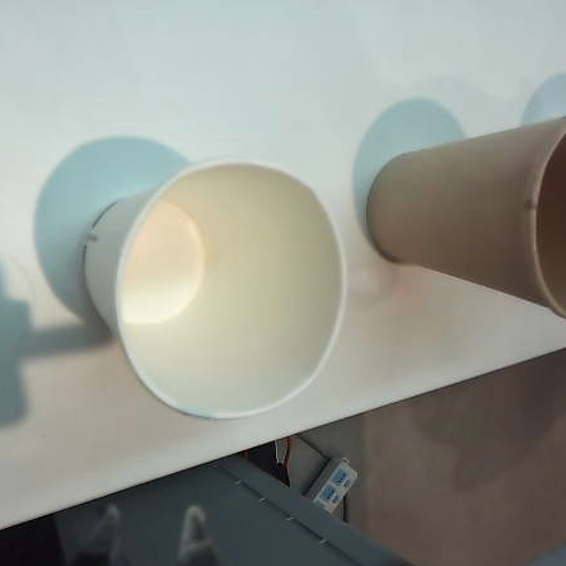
> how far forward must the claw go to be level with the white cup seen at x=216, y=270
Report lengths in mm. Tell me briefly.
Approx. 156 mm.
> What two moves in the plane normal to the approach direction would put the TCP in line with the tan cup seen at x=496, y=210 in mm? Tell me briefly.
Move 109 mm right and 10 mm up.
> hand lined up w/ the white cup seen at x=216, y=270 to within 50 mm?
Yep.
